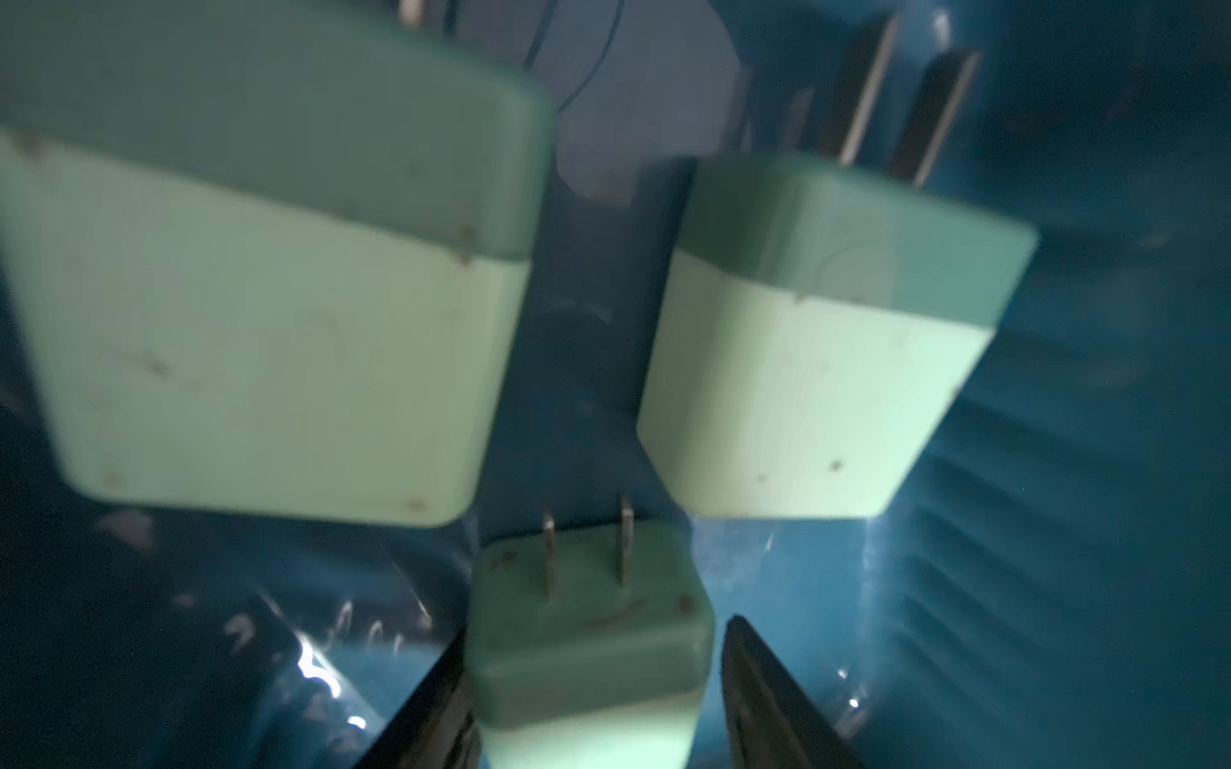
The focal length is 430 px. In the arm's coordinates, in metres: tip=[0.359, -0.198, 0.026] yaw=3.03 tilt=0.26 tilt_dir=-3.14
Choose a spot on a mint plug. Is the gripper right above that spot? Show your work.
Mint plug: pixel (587, 659)
Where the gripper would land: (606, 635)
Gap right in the picture ≈ -0.008 m
Gap up in the picture ≈ 0.019 m (measured parallel to the ground, though from here the point appears below the landing spot)
Picture right, in the arm's axes = (cos(yaw), sin(yaw)) = (cos(3.03), sin(3.03)) = (-0.994, 0.111)
Picture up, in the arm's axes = (-sin(yaw), cos(yaw)) = (-0.111, -0.994)
Move = gap right × picture right + gap up × picture up = -0.008 × (-0.994, 0.111) + 0.019 × (-0.111, -0.994) = (0.006, -0.020) m
Goal = tip + move = (0.359, -0.198) + (0.006, -0.020) = (0.365, -0.218) m
Distance to move = √(0.006² + (-0.020)²) = 0.021 m
Lined up (within 0.02 m)? 0.021 ≥ 0.02, so no
